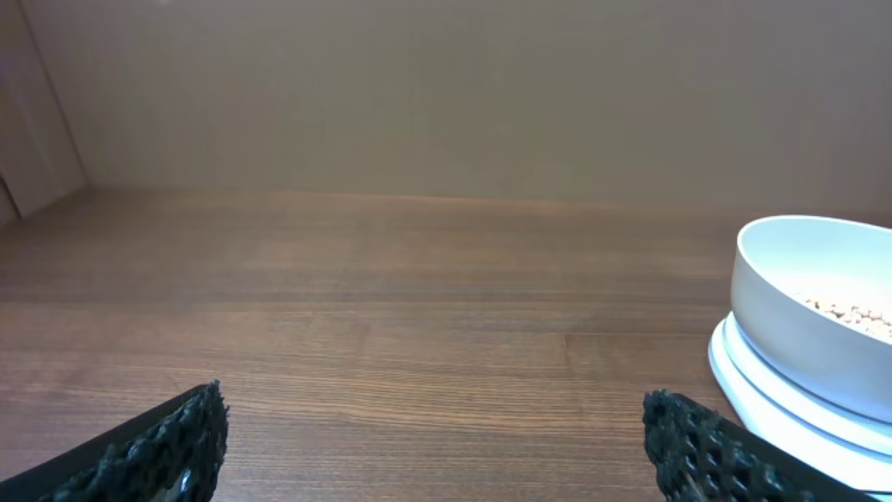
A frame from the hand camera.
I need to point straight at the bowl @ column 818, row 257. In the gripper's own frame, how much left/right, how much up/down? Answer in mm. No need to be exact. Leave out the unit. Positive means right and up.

(288, -84)

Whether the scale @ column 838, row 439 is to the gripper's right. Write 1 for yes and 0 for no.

1

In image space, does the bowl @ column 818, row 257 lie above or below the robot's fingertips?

above

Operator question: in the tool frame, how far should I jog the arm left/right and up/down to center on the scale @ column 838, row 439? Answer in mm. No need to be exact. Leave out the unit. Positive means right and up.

(228, -140)

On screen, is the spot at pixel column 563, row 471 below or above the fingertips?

below

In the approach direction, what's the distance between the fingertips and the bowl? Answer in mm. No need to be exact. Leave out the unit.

239

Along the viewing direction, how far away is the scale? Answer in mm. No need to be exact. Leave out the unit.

259

